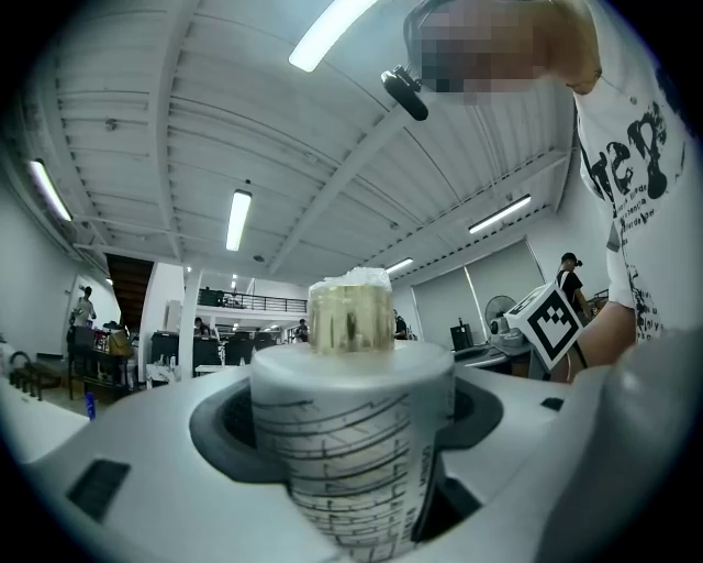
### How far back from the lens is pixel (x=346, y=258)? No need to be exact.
about 401 centimetres

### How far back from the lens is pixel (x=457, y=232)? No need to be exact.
about 349 centimetres

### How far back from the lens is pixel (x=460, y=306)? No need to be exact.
about 451 centimetres

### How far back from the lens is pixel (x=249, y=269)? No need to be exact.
about 354 centimetres

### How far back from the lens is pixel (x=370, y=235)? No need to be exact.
about 323 centimetres

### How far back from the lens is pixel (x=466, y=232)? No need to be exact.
about 351 centimetres

